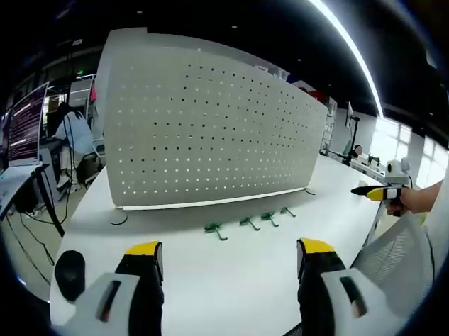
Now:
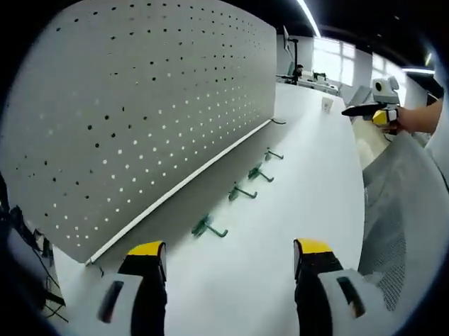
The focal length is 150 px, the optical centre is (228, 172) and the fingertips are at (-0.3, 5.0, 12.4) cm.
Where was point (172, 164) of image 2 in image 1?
[205, 186]
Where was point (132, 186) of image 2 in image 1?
[173, 184]
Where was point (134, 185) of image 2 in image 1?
[174, 184]
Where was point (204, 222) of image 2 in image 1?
[216, 227]
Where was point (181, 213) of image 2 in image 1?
[201, 217]
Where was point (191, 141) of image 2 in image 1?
[226, 178]
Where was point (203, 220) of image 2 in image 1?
[216, 225]
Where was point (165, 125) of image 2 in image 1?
[212, 158]
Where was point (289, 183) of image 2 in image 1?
[289, 232]
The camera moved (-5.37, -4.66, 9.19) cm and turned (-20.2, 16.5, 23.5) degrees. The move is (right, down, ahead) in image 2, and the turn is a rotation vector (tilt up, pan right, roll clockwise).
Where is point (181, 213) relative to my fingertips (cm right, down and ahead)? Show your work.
Same point in image 1: (201, 217)
Lens distortion: small
Corrected for the turn = (201, 217) rotated by (20.2, -16.5, -23.5) degrees = (167, 181)
Parallax in y = 181 - 213 = -32 px
Pixels from centre = 181 - 172 = 9 px
Depth = (focal length × move down - pixels from centre × move ahead) / parallax = (150 × (-4.66) - 9 × 9.19) / (-32) = (-699 - 82.71) / (-32) = -781.71 / (-32) = 24.4 cm
Right of the camera ≈ -8.1 cm
Down from the camera ≈ 7.1 cm
From the fingertips = (right, down, depth) - fingertips = (-8.1, 7.1, 24.4) - (-0.3, 5.0, 12.4) = (-7.8, 2.1, 12.0) cm
Between the fingers? no
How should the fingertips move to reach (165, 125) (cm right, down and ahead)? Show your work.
Same point in image 1: (212, 158)
Lens distortion: too large to triangulate
Depth by eye ≈ 20.9 cm
Right of the camera ≈ -9.7 cm
Down from the camera ≈ -7.2 cm
From the fingertips = (right, down, depth) - fingertips = (-9.7, -7.2, 20.9) - (-0.3, 5.0, 12.4) = (-9.4, -12.2, 8.5) cm
Between the fingers? no
